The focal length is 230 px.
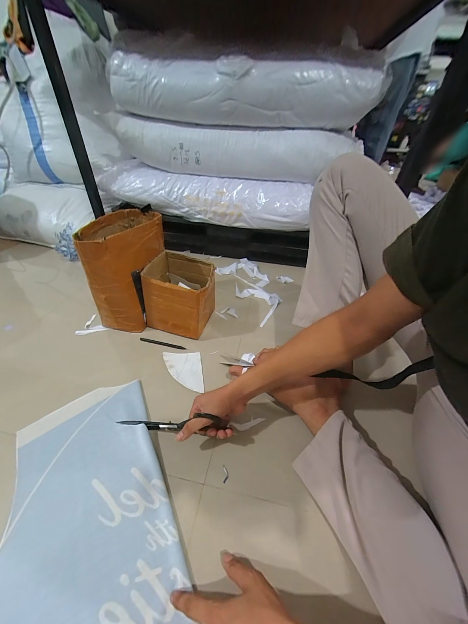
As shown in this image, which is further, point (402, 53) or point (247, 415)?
point (402, 53)

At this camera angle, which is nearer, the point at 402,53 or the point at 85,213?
the point at 85,213

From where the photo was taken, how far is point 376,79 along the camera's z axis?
0.745 m

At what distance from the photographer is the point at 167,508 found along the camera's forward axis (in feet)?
1.224

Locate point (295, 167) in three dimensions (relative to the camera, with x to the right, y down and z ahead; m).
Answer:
(0.227, -0.538, 0.873)

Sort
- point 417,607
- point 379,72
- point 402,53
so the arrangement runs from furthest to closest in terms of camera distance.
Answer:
point 402,53
point 379,72
point 417,607

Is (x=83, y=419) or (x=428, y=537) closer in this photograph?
(x=428, y=537)

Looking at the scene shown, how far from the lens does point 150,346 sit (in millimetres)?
637

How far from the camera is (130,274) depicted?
0.592 meters

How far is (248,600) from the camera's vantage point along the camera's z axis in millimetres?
253

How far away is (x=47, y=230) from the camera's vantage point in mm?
1059

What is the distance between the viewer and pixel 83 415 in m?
0.481

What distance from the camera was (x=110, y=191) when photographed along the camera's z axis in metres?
1.017

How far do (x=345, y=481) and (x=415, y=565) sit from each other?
0.338 ft

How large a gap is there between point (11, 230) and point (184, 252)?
2.640 ft

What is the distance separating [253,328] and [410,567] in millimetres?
526

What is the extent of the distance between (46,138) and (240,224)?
960 mm

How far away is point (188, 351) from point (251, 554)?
41.1 centimetres

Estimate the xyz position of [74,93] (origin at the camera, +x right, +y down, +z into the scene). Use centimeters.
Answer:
(-71.5, -98.1, 105.1)

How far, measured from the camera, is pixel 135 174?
999 mm

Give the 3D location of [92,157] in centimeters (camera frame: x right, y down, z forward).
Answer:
(-65.5, -71.3, 108.4)

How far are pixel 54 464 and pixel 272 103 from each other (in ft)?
3.801

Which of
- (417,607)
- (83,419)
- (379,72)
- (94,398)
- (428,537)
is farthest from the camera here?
(379,72)
